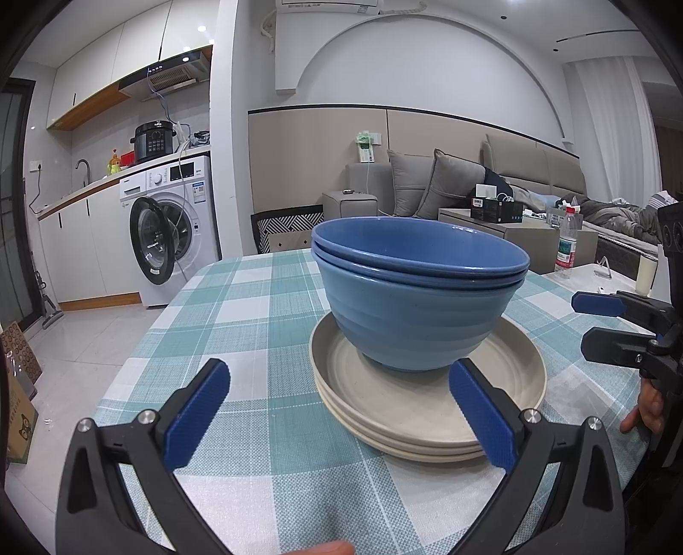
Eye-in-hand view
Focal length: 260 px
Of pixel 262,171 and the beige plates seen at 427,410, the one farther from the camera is pixel 262,171.
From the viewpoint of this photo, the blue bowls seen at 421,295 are 12.6 centimeters away.
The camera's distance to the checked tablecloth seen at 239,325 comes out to 31.6 centimeters.
